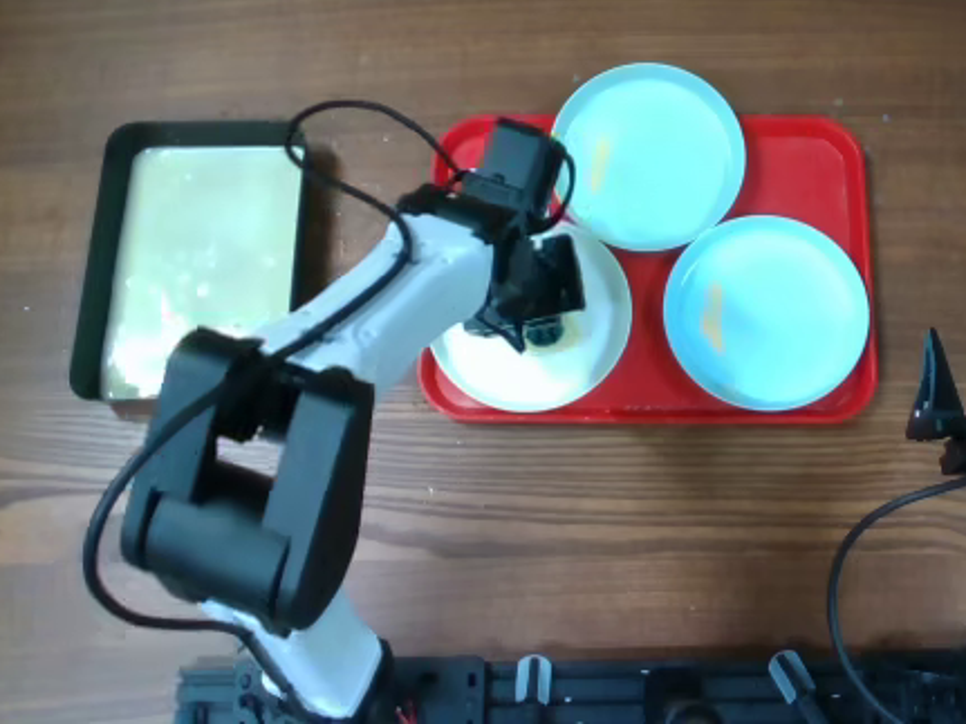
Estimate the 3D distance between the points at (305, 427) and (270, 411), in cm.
4.7
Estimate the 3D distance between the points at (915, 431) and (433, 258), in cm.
36.3
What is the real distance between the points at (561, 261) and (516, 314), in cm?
5.6
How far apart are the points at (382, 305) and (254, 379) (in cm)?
8.0
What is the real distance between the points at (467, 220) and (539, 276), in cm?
15.8
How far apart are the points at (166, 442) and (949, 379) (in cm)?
49.4
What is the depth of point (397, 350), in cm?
54.2
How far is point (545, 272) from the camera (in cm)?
80.4
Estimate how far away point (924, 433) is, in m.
0.71
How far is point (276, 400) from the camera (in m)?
0.48
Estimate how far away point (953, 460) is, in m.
0.71
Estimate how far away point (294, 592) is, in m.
0.45
